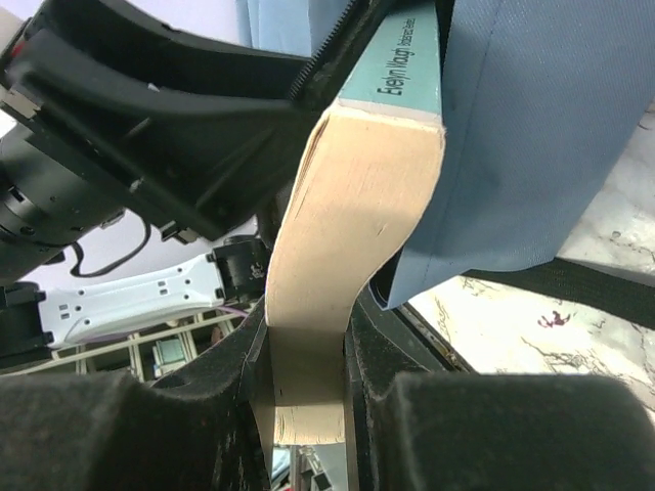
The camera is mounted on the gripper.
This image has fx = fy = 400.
Which is nearest the camera out of the spot at [66, 144] and the spot at [238, 68]? The spot at [66, 144]
In this picture, how far from the camera is the spot at [471, 80]? No need to be exact. Write numbers in words. Fifteen centimetres
camera distance: the spot at [173, 233] less than the spot at [11, 352]? Yes
The spot at [554, 141] is how far from the camera? No need to be exact. Write numbers in words. Seventeen centimetres
